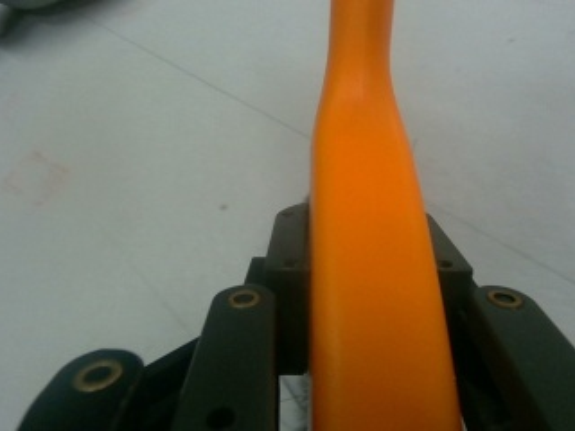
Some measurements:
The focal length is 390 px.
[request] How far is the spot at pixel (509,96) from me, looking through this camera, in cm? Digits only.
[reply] 14.7
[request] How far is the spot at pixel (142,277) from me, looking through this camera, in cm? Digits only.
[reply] 17.1
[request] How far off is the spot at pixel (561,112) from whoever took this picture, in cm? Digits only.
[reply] 13.6
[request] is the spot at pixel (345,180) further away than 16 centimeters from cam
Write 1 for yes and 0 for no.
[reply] 0
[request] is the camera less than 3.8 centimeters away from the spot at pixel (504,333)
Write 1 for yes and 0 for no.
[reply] 0
